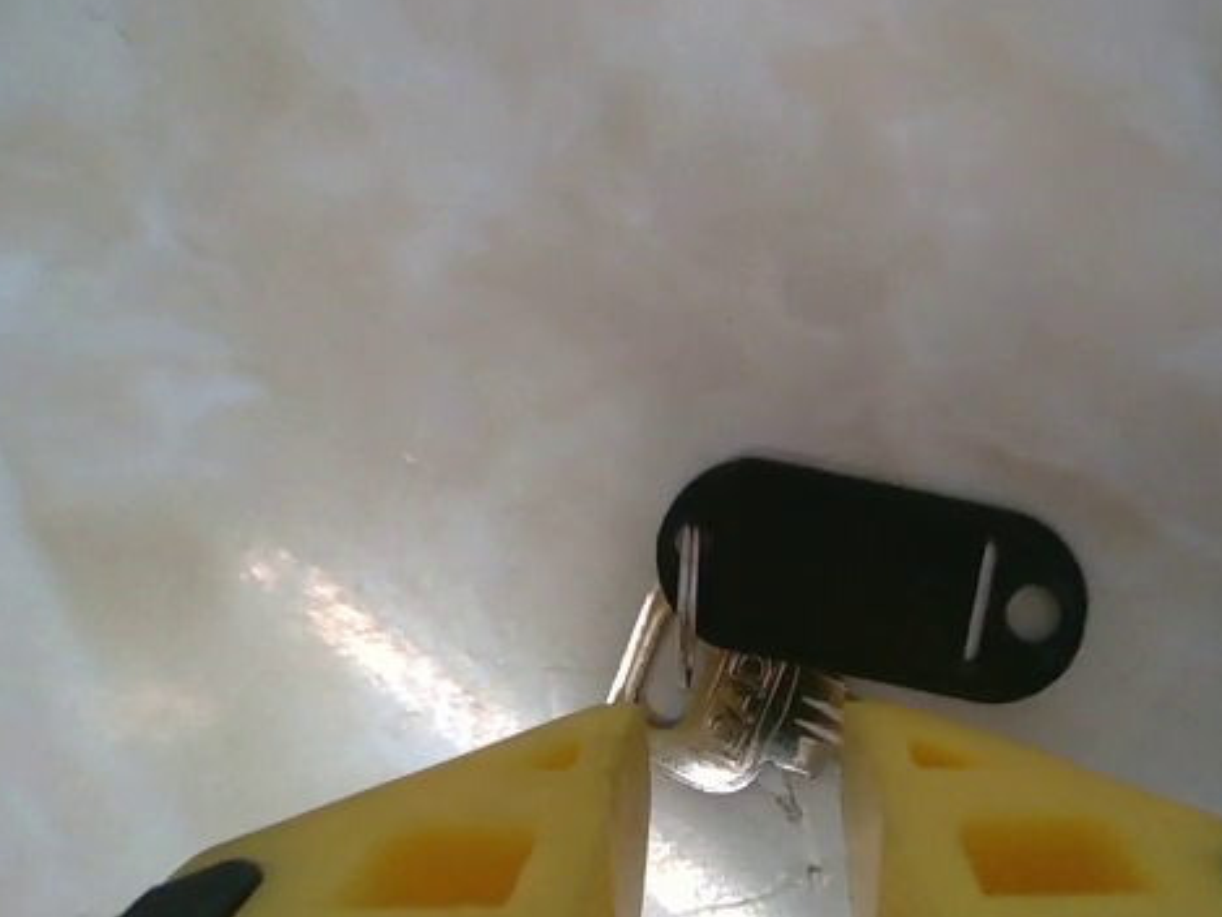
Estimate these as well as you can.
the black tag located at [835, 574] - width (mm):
22
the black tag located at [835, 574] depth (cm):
11.6
